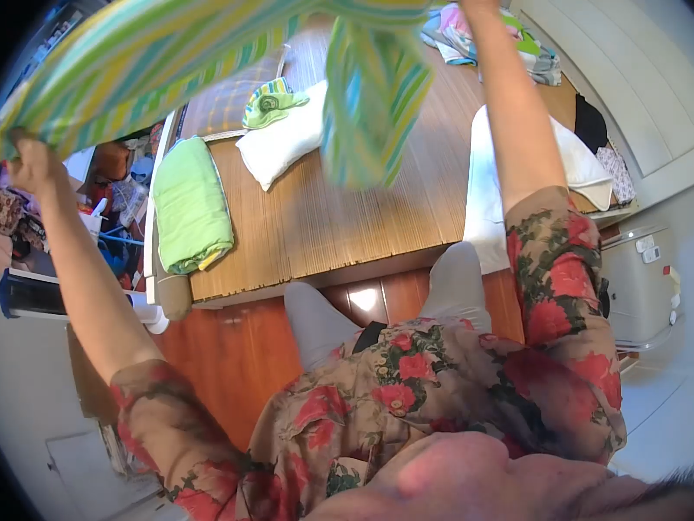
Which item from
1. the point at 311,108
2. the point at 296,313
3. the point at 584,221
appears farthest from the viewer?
the point at 311,108

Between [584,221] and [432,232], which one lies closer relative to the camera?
[584,221]

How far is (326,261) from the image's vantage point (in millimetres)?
753

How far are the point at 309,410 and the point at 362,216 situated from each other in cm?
59.3

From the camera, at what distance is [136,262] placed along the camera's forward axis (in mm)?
1344

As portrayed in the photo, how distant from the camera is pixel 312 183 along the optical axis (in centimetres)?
81.6

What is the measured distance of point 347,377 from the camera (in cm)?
32.7

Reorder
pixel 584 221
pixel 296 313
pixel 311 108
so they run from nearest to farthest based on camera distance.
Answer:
pixel 584 221 < pixel 296 313 < pixel 311 108

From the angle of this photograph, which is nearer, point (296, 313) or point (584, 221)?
point (584, 221)

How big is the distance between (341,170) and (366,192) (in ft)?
0.66

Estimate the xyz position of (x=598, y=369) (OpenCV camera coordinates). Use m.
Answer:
(0.187, 0.081, 0.119)

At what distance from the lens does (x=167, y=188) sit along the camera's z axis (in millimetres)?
750

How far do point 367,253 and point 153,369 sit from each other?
1.999ft

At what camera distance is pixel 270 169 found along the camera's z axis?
2.583 ft

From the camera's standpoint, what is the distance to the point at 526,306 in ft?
0.68

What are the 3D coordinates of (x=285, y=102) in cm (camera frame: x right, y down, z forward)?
(-22.4, -54.7, 79.7)

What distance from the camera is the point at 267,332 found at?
1164mm

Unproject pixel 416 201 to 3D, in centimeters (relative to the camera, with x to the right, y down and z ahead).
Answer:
(20.1, -17.2, 74.7)

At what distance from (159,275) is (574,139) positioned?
1.57 meters

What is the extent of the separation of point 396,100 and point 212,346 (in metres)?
1.28

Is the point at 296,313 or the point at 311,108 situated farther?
the point at 311,108

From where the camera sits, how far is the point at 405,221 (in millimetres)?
742

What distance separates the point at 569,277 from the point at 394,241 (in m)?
0.57
